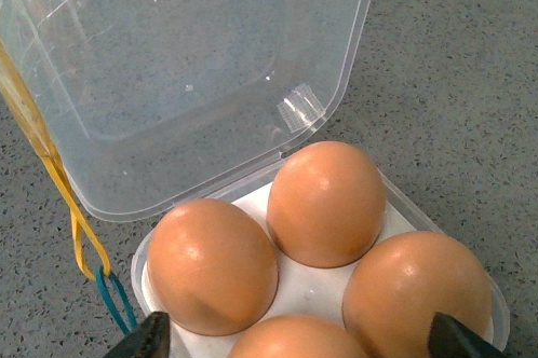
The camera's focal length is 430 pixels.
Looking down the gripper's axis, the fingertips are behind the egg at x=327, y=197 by five centimetres.
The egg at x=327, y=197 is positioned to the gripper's right.
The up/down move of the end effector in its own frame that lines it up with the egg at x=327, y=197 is one centimetre up.
